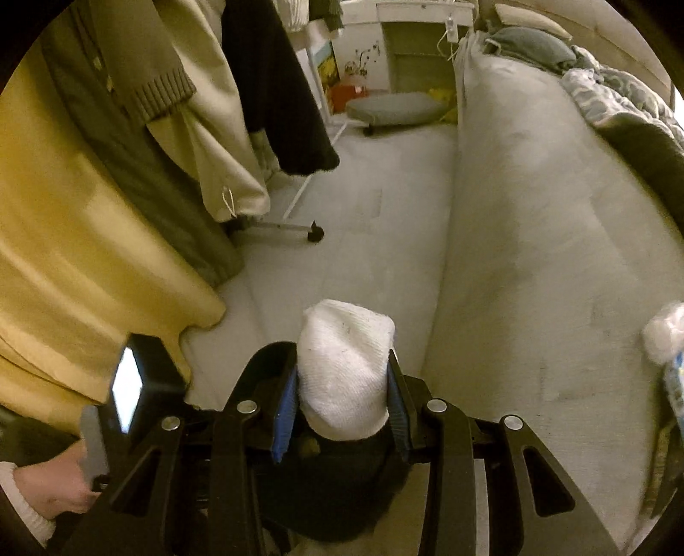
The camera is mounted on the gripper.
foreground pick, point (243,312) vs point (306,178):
point (243,312)
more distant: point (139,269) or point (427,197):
point (427,197)
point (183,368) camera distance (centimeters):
58.2
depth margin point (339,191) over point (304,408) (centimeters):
77.0
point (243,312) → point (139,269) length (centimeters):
32.9
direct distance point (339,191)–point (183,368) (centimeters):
74.1
